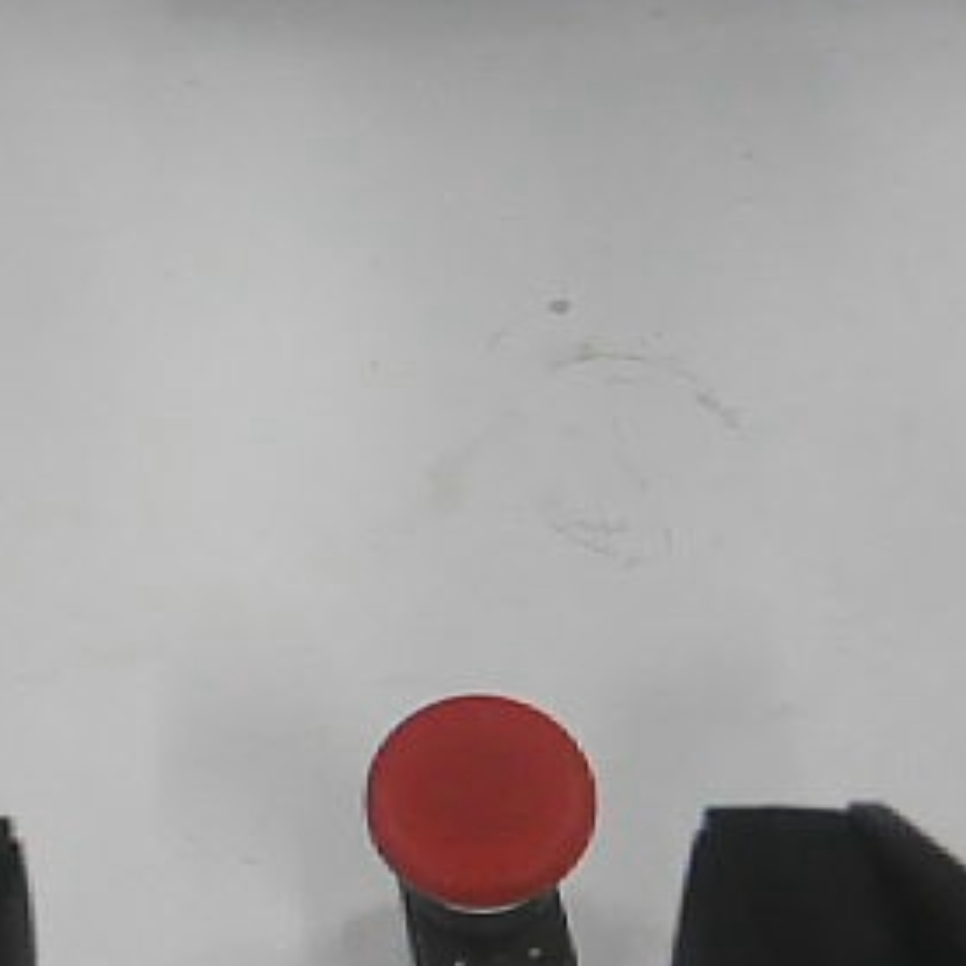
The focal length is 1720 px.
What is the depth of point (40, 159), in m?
0.497
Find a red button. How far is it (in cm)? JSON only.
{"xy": [481, 789], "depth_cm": 28.8}
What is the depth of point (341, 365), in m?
0.443
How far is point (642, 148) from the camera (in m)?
0.492
